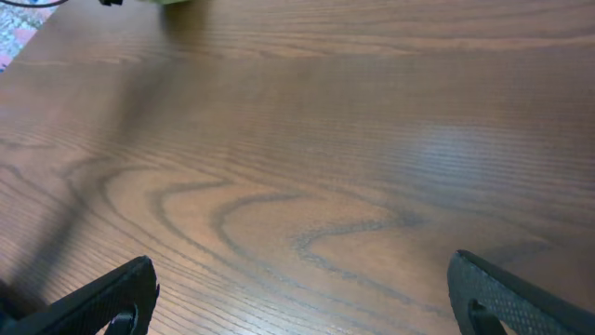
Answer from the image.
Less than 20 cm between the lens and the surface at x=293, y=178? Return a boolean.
False
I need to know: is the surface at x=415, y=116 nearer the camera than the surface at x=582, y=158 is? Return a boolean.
False
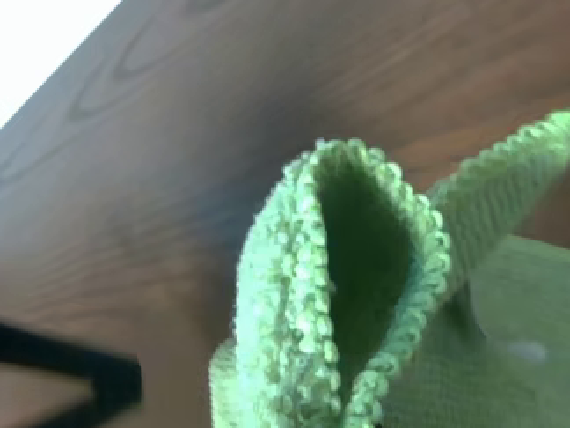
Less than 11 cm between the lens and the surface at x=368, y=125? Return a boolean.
False
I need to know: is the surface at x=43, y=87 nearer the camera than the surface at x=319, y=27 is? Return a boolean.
False
